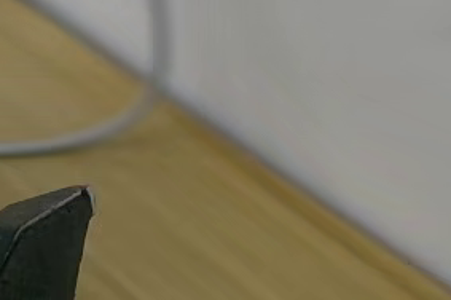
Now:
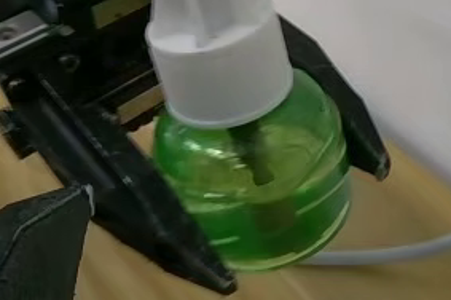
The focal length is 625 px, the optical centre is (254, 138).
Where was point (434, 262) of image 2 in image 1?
[120, 141]
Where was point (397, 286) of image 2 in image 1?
[88, 162]
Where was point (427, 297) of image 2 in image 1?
[112, 167]
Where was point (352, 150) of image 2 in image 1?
moved
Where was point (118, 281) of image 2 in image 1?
out of view
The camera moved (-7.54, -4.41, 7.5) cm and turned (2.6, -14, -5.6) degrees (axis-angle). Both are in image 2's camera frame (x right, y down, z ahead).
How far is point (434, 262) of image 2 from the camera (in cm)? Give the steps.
Match in image 1: (120, 141)
Lens distortion: small
Corrected for the turn = (120, 141) rotated by (-2.6, 14, 5.6) degrees = (273, 164)
Disparity in x = 273 - 434 = -161 px
Pixels from centre = 273 - 254 = 19 px
Depth = (focal length · move right - pixels from centre · move ahead) / disparity = (625 · (-7.54) - 19 · 7.5) / (-161) = (-4712.5 - 142.5) / (-161) = -4855 / (-161) = 30.2 cm
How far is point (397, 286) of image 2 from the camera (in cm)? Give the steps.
Match in image 1: (88, 162)
Lens distortion: small
Corrected for the turn = (88, 162) rotated by (-2.6, 14, 5.6) degrees = (241, 181)
Disparity in x = 241 - 397 = -156 px
Pixels from centre = 241 - 254 = -13 px
Depth = (focal length · move right - pixels from centre · move ahead) / disparity = (625 · (-7.54) - (-13) · 7.5) / (-156) = (-4712.5 - (-97.5)) / (-156) = -4615 / (-156) = 29.6 cm
